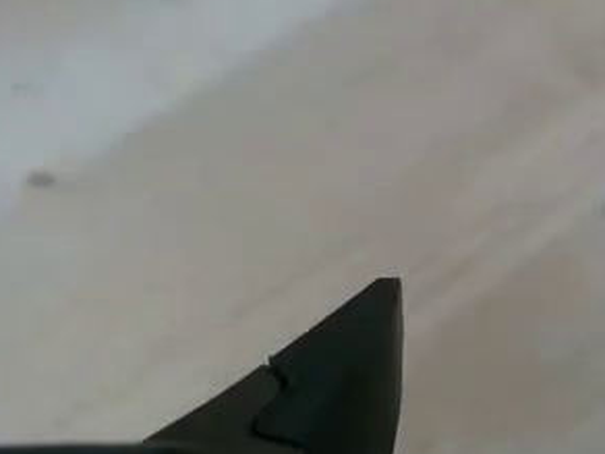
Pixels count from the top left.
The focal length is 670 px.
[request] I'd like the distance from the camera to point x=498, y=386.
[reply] Around 13.2 cm.
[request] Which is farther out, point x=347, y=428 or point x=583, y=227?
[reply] Point x=583, y=227.
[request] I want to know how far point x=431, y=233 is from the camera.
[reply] Around 13.5 cm.
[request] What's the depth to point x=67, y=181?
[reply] Around 14.5 cm.
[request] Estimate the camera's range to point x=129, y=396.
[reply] Around 14.3 cm.
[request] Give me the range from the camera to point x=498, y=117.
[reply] Around 13.3 cm.
